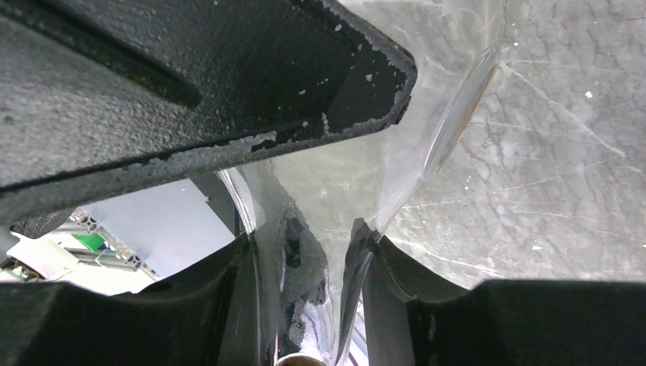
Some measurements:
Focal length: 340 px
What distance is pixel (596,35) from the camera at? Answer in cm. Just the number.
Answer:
15.6
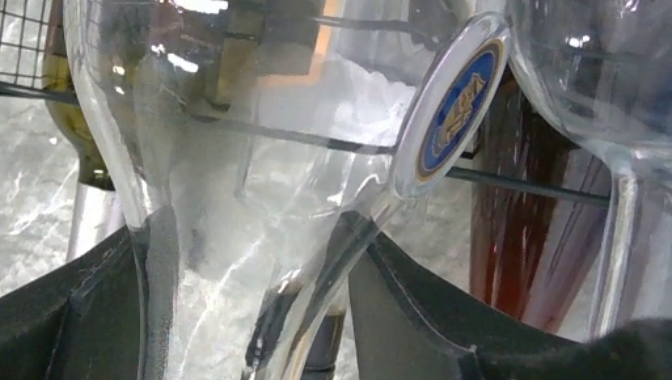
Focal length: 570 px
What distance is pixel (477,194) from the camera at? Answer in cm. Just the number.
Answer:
24.5
